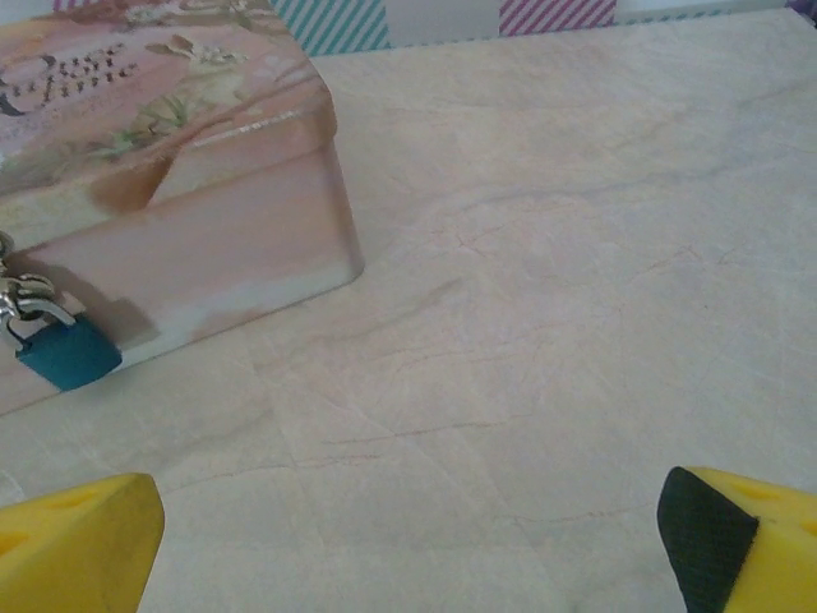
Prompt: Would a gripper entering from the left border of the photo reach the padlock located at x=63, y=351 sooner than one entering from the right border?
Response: Yes

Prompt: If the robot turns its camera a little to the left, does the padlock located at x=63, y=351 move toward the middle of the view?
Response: Yes

